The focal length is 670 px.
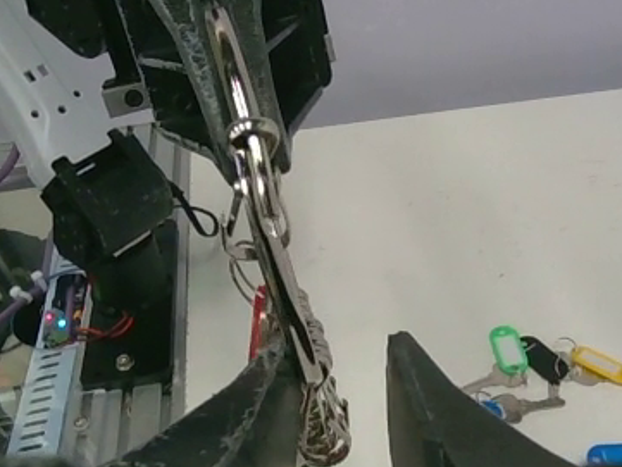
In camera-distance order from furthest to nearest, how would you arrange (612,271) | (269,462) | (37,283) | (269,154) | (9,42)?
(37,283) → (612,271) → (9,42) → (269,154) → (269,462)

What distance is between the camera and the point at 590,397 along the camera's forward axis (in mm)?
467

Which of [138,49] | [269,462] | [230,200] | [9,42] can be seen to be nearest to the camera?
[269,462]

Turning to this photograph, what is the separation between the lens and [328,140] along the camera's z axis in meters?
0.772

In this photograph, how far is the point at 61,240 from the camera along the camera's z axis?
0.512 m

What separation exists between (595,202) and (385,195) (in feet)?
0.676

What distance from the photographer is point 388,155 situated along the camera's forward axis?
736 millimetres

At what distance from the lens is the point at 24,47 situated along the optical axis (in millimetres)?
477

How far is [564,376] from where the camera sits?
48.1 centimetres

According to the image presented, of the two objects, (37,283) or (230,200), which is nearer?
(37,283)

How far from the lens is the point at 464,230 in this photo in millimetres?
627

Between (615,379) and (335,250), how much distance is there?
26.5 centimetres

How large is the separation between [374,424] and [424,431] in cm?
39.7

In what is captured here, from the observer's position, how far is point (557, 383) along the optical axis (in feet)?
1.567

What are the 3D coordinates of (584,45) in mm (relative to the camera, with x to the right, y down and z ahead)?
(345, -236, 835)

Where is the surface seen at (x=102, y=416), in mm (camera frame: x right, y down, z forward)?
(-154, 136, 500)

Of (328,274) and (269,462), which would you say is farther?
(328,274)

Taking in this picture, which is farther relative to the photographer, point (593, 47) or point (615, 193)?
point (593, 47)

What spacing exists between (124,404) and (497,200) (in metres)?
0.392

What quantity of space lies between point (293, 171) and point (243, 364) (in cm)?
26.7

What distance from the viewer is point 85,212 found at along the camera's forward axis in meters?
0.480

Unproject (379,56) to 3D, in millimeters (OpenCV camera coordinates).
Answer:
(84, -214, 818)

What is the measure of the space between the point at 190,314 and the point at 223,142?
43.2cm
